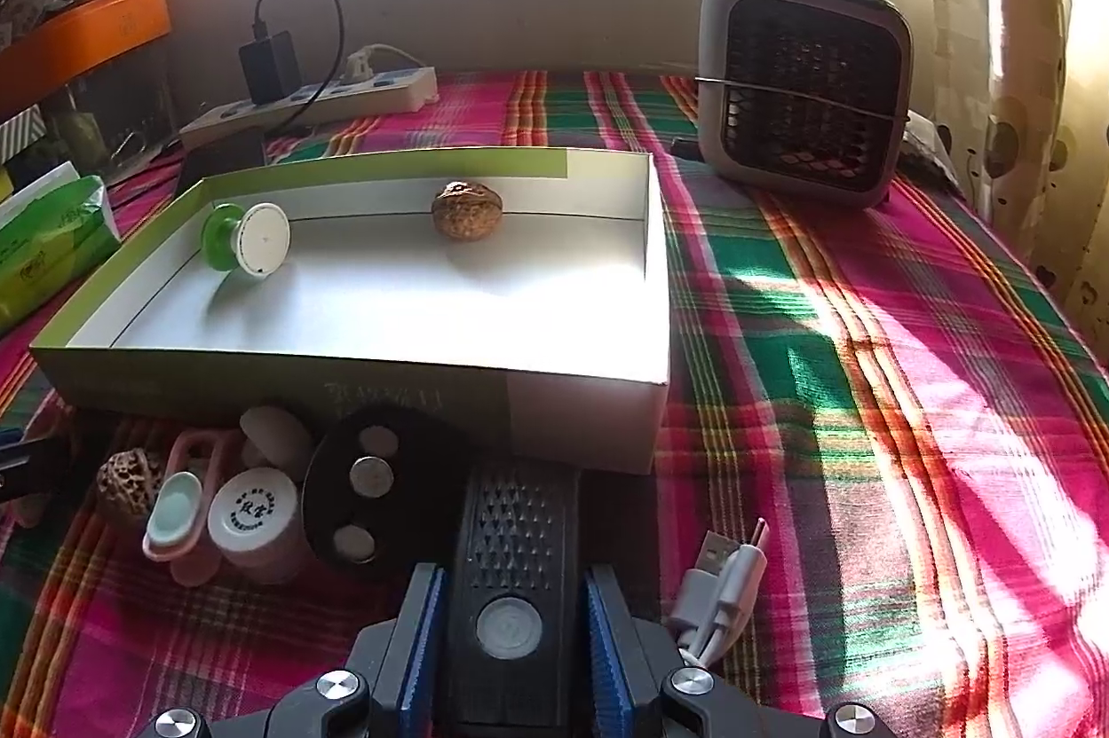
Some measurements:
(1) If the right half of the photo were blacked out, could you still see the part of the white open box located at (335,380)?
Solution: yes
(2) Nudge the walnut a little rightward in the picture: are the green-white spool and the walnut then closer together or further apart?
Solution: further apart
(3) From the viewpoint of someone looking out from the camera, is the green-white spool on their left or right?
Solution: left
